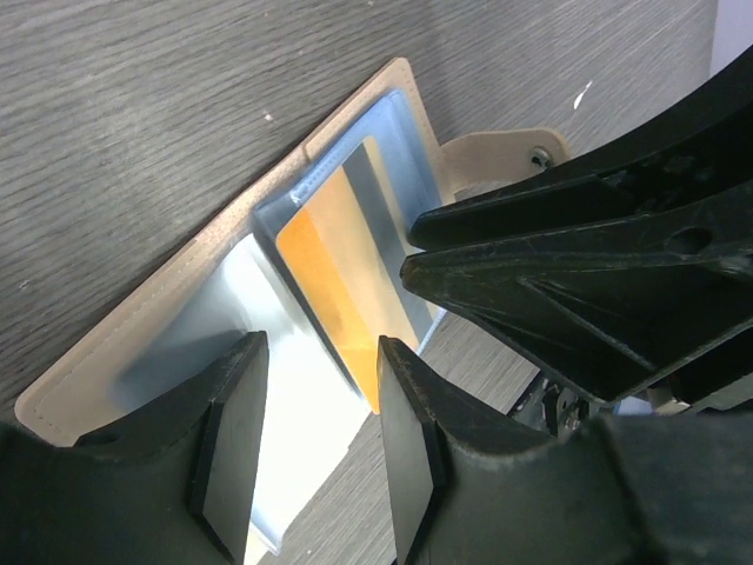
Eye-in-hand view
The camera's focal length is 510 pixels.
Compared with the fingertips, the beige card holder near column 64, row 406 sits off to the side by 6 centimetres left.
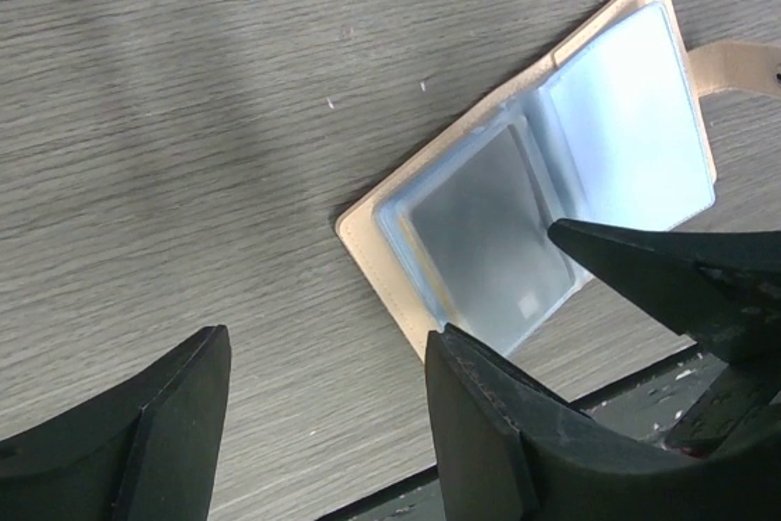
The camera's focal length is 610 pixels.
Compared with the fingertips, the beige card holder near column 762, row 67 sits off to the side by 17 centimetres right.
